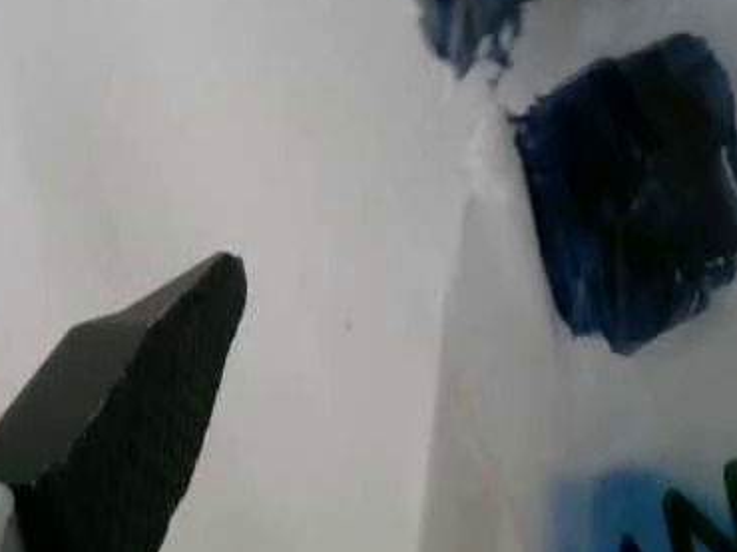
Q: Compute the depth difference, point 281,417 minus point 694,122. (in cm) Just the number.
A: 17.4
Q: How much is the distance from point 373,291 to point 317,539? (in cm) Just the number.
A: 12.1
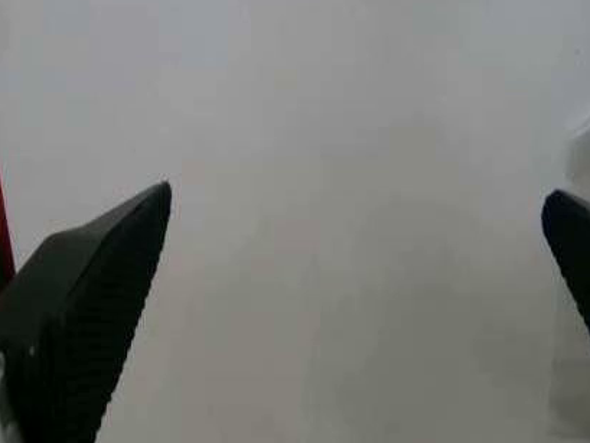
Q: Compute the depth difference, point 33,199 minus point 482,276. (in cm) Just the number.
A: 8.6
Q: How much is the distance from point 33,199 to point 561,153? (in cm) Just the number.
A: 61.2
